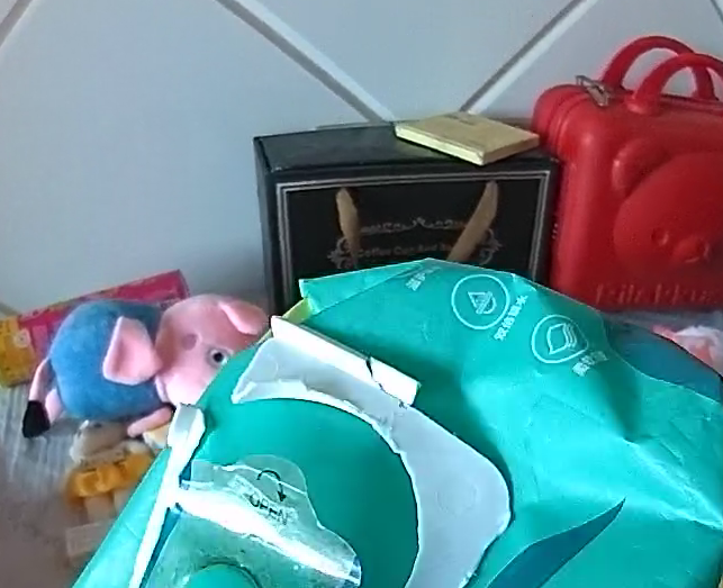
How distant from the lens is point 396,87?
0.727 meters

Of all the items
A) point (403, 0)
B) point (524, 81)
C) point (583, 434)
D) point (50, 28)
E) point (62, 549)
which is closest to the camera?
point (583, 434)

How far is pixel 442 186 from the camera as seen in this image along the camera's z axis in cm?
64.2

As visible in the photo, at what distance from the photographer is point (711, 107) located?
682 mm

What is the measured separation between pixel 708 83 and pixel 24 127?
74.5 centimetres

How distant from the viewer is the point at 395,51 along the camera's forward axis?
706mm

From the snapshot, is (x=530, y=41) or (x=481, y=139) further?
(x=530, y=41)

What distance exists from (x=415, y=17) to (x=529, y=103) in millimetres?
168

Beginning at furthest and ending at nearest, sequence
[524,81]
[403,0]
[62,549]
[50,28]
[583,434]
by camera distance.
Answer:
[524,81], [403,0], [50,28], [62,549], [583,434]

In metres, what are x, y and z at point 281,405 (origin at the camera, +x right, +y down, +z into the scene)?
(-0.011, 0.016, 0.098)

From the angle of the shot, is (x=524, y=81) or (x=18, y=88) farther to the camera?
(x=524, y=81)

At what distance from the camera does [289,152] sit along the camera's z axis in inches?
25.64

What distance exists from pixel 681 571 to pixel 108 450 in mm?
516

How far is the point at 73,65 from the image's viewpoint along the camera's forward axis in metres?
0.630

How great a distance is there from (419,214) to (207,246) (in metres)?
0.254

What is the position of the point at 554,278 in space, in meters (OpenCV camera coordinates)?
(0.206, -0.022, 0.724)

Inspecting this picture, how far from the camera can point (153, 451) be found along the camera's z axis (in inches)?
20.53

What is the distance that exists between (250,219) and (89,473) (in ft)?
1.164

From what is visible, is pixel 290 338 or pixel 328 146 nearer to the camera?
pixel 290 338

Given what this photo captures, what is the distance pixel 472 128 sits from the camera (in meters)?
0.681

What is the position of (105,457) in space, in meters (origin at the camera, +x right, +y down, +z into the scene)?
(-0.203, 0.126, 0.514)

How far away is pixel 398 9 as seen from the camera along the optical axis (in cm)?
68.4

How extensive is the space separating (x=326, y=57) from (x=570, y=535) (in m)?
0.673
